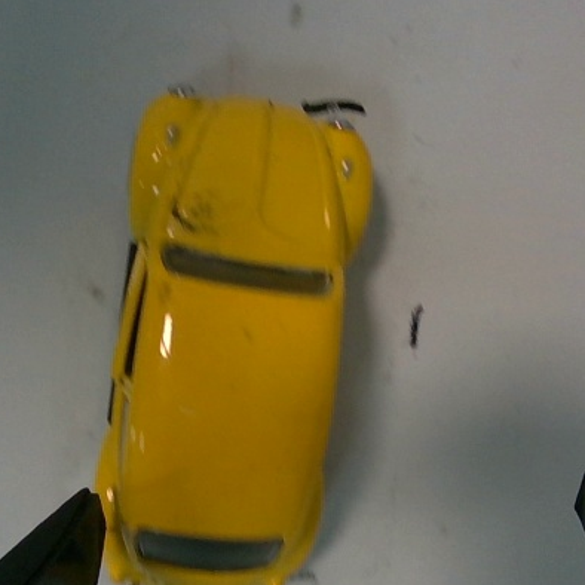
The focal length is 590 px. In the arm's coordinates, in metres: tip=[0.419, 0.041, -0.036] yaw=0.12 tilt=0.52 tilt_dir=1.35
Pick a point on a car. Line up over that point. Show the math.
Car: pixel (253, 190)
Going straight down, the gripper lands at: (307, 487)
Error right in the image ≈ -0.010 m
Error up in the image ≈ 0.053 m
Image right, in the arm's axes = (cos(yaw), sin(yaw)) = (cos(0.12), sin(0.12)) = (0.993, 0.120)
Image up, in the arm's axes = (-sin(yaw), cos(yaw)) = (-0.120, 0.993)
Move = error right × image right + error up × image up = -0.010 × (0.993, 0.120) + 0.053 × (-0.120, 0.993) = (-0.016, 0.051) m
Target = tip + move = (0.419, 0.041) + (-0.016, 0.051) = (0.403, 0.092) m
Length of the move = √((-0.016)² + 0.051²) = 0.053 m
Already lined up (within 0.02 m)? 0.053 ≥ 0.02, so no
